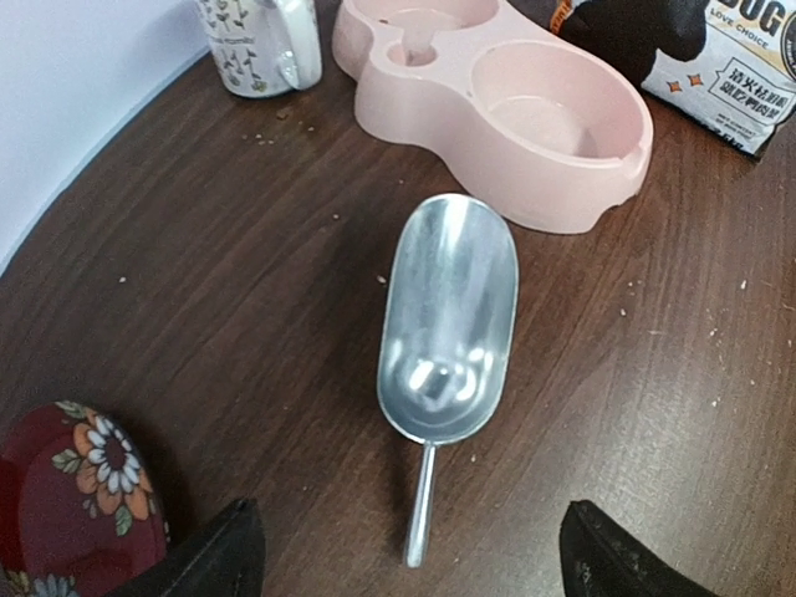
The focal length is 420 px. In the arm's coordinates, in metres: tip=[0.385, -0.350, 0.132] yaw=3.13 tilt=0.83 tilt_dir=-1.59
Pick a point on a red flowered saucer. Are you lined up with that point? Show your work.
Red flowered saucer: pixel (83, 529)
Going straight down, the gripper lands at: (412, 505)
Error right in the image ~ -0.197 m
Error up in the image ~ -0.040 m
Image right, in the arm's axes = (cos(yaw), sin(yaw)) = (cos(3.13), sin(3.13)) = (-1.000, 0.012)
Image up, in the arm's axes = (-sin(yaw), cos(yaw)) = (-0.012, -1.000)
Move = error right * image right + error up * image up = -0.197 * (-1.000, 0.012) + (-0.040) * (-0.012, -1.000) = (0.197, 0.038) m
Goal = tip + move = (0.385, -0.350) + (0.197, 0.038) = (0.582, -0.312) m
Length of the move = sqrt(0.197**2 + 0.038**2) = 0.201 m
Lined up (within 0.02 m)? 0.201 >= 0.02, so no
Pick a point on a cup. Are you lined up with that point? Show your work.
Cup: pixel (264, 40)
Going straight down, the gripper lands at: (412, 505)
Error right in the image ~ -0.104 m
Error up in the image ~ 0.280 m
Image right, in the arm's axes = (cos(yaw), sin(yaw)) = (cos(3.13), sin(3.13)) = (-1.000, 0.012)
Image up, in the arm's axes = (-sin(yaw), cos(yaw)) = (-0.012, -1.000)
Move = error right * image right + error up * image up = -0.104 * (-1.000, 0.012) + 0.280 * (-0.012, -1.000) = (0.101, -0.281) m
Goal = tip + move = (0.385, -0.350) + (0.101, -0.281) = (0.486, -0.631) m
Length of the move = sqrt(0.101**2 + (-0.281)**2) = 0.299 m
Lined up (within 0.02 m)? 0.299 >= 0.02, so no
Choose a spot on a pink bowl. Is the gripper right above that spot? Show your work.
Pink bowl: pixel (540, 129)
Going straight down, the gripper lands at: (412, 505)
Error right in the image ~ 0.097 m
Error up in the image ~ 0.251 m
Image right, in the arm's axes = (cos(yaw), sin(yaw)) = (cos(3.13), sin(3.13)) = (-1.000, 0.012)
Image up, in the arm's axes = (-sin(yaw), cos(yaw)) = (-0.012, -1.000)
Move = error right * image right + error up * image up = 0.097 * (-1.000, 0.012) + 0.251 * (-0.012, -1.000) = (-0.100, -0.250) m
Goal = tip + move = (0.385, -0.350) + (-0.100, -0.250) = (0.285, -0.600) m
Length of the move = sqrt((-0.100)**2 + (-0.250)**2) = 0.269 m
Lined up (within 0.02 m)? 0.269 >= 0.02, so no
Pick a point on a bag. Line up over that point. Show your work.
Bag: pixel (717, 59)
Going straight down, the gripper lands at: (412, 505)
Error right in the image ~ 0.248 m
Error up in the image ~ 0.293 m
Image right, in the arm's axes = (cos(yaw), sin(yaw)) = (cos(3.13), sin(3.13)) = (-1.000, 0.012)
Image up, in the arm's axes = (-sin(yaw), cos(yaw)) = (-0.012, -1.000)
Move = error right * image right + error up * image up = 0.248 * (-1.000, 0.012) + 0.293 * (-0.012, -1.000) = (-0.252, -0.290) m
Goal = tip + move = (0.385, -0.350) + (-0.252, -0.290) = (0.133, -0.640) m
Length of the move = sqrt((-0.252)**2 + (-0.290)**2) = 0.384 m
Already lined up (within 0.02 m)? 0.384 >= 0.02, so no
